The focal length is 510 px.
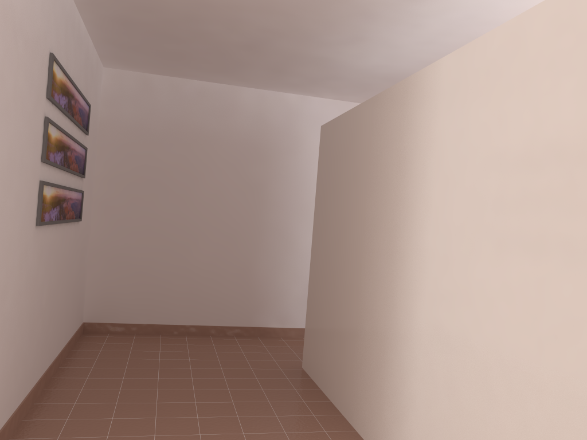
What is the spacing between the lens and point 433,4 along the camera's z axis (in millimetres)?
2909

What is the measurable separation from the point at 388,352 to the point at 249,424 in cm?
95

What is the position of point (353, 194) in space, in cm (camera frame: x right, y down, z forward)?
(39, -17, 333)

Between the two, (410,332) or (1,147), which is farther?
(410,332)

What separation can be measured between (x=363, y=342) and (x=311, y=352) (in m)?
1.06

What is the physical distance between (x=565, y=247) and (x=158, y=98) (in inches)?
164

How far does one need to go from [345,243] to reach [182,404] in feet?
4.79

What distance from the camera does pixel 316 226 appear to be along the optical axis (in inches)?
161

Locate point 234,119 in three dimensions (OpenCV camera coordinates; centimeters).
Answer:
(-59, -100, 506)

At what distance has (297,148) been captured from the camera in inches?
206

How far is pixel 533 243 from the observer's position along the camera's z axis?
1.66 metres

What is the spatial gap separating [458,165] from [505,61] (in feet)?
1.47

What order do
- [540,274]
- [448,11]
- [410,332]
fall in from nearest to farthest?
[540,274] → [410,332] → [448,11]

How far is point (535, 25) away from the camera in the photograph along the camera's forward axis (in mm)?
1737

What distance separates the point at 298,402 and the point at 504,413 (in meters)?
1.86

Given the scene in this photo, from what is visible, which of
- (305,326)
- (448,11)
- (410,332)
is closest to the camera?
(410,332)

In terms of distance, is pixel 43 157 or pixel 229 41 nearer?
pixel 43 157

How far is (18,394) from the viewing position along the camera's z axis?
2.68 m

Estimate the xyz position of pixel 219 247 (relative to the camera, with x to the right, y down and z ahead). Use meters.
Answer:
(-0.73, 0.27, 5.05)

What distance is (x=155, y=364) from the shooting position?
3950mm

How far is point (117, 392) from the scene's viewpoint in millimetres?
3300

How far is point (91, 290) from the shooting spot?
4.77 meters

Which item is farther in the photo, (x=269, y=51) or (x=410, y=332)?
(x=269, y=51)
